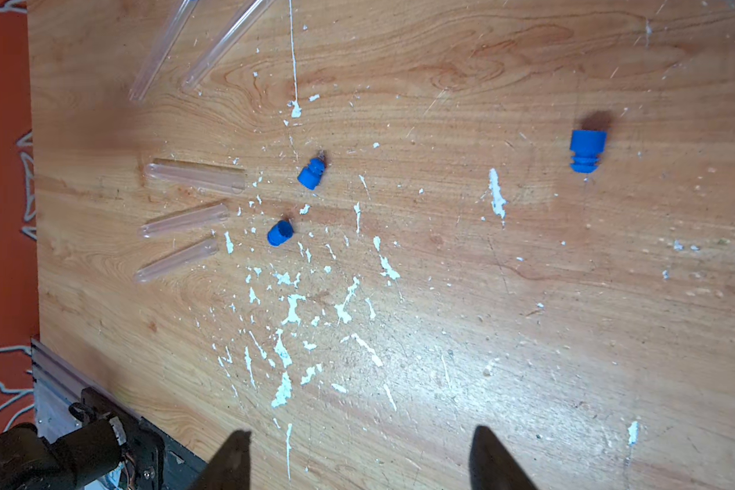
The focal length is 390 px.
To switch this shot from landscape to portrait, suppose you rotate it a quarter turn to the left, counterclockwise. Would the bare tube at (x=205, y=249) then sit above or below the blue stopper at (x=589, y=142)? below
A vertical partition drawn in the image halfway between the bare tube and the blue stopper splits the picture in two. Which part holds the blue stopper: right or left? right
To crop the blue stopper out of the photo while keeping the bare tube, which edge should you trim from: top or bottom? top
